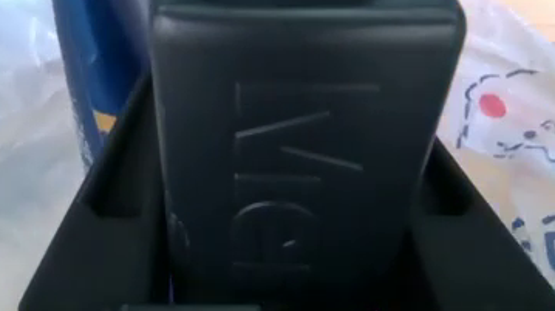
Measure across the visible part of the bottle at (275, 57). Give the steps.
Physical size: about 3.4 cm
Edges: (152, 57), (456, 57)
Size in the image = 456 - 152 = 304 px
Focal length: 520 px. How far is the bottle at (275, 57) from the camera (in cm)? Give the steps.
Distance = focal length * physical size / size in the image = 520 * 3.4 / 304 = 5.8 cm
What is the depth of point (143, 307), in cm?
6.4
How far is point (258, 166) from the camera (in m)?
0.067
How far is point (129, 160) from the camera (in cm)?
9.2
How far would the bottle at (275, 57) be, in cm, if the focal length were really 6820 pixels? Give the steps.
Distance = focal length * physical size / size in the image = 6820 * 3.4 / 304 = 76.3 cm
